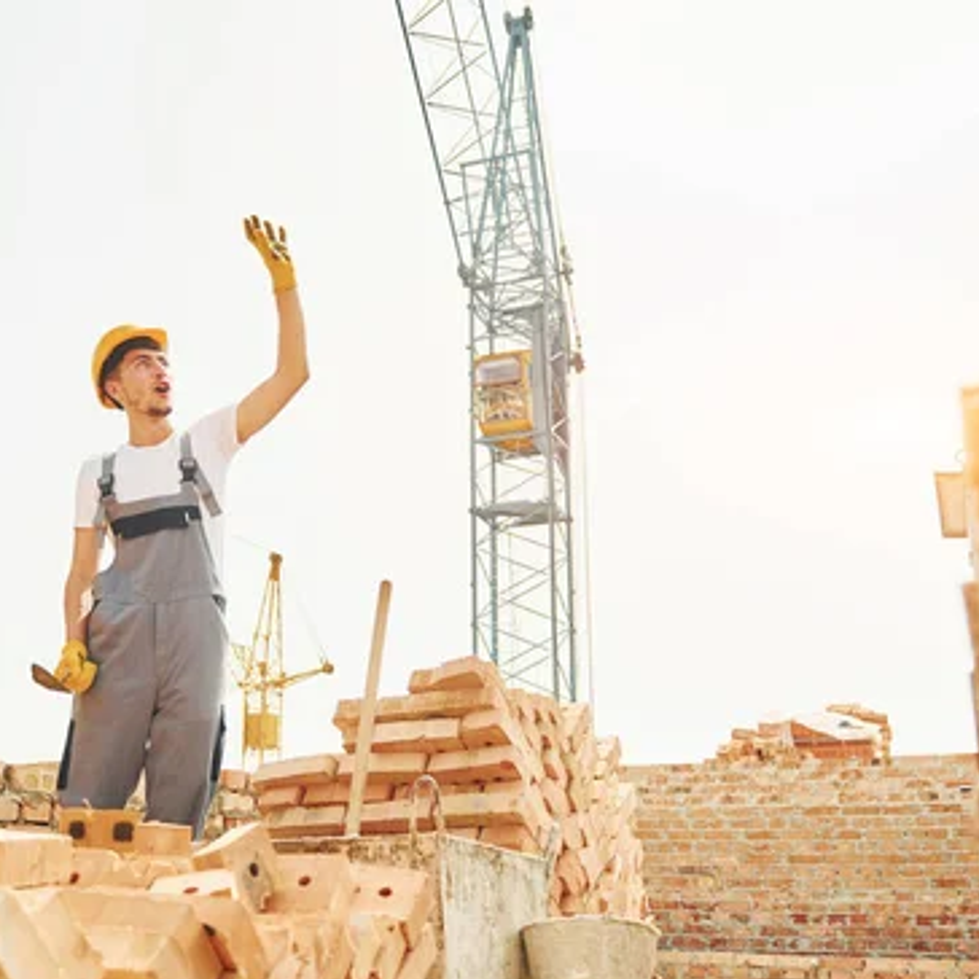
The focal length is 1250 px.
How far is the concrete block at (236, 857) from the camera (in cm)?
264.3
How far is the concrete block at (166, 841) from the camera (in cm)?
274.4
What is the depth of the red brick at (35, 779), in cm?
444.9
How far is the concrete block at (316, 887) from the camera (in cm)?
270.9
